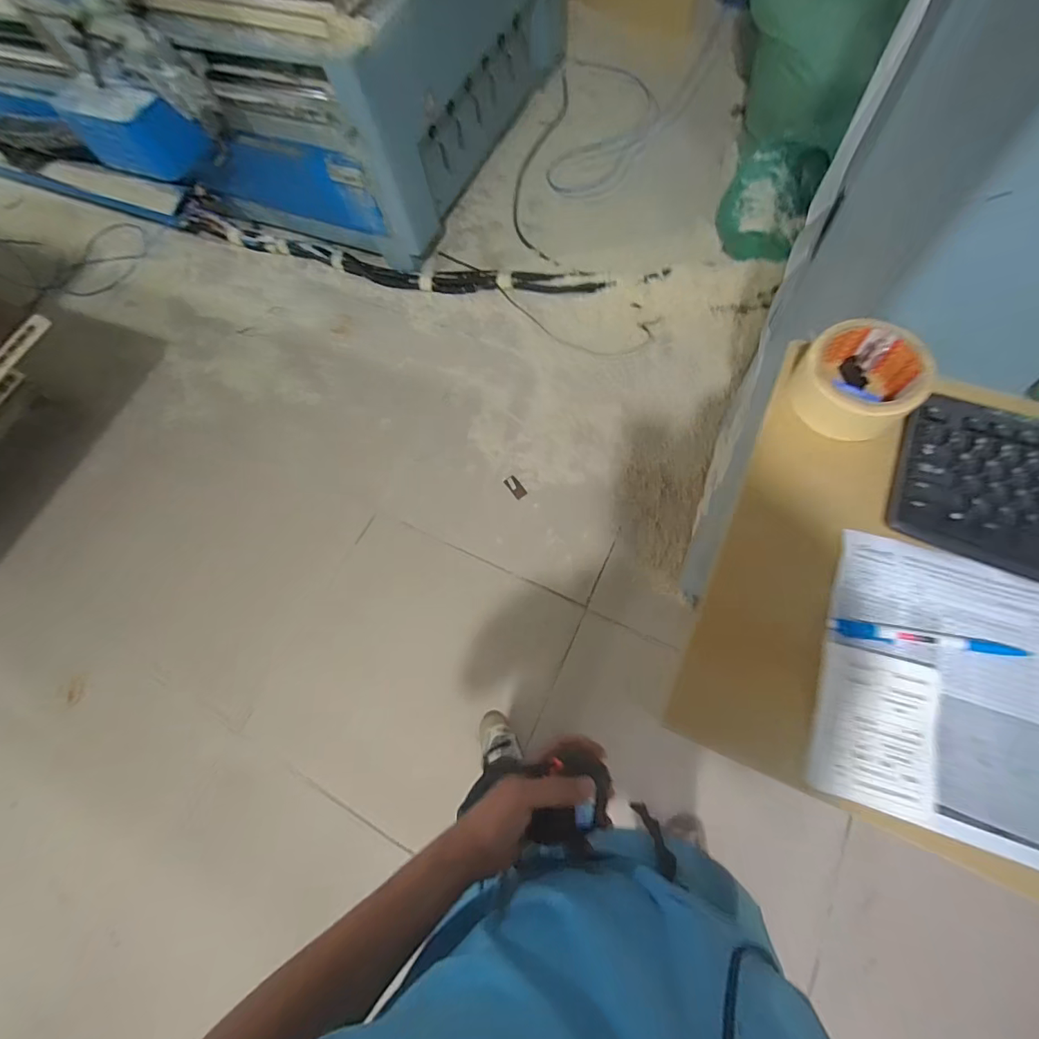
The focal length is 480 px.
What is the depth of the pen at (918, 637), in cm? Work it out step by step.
Edges: (829, 627), (1029, 651)
Actual size parallel to the image plane: about 15.9 cm
Apparent size = sqrt((1029 - 829)^2 + (651 - 627)^2) = 201 px
Distance from the camera = focal length * actual size / apparent size = 480 * 15.9 / 201 = 38.0 cm
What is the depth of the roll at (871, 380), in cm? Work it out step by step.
Edges: (791, 380), (936, 379)
Actual size parallel to the image plane: about 13.2 cm
Apparent size = sqrt((936 - 791)^2 + (380 - 379)^2) = 145 px
Distance from the camera = focal length * actual size / apparent size = 480 * 13.2 / 145 = 43.7 cm
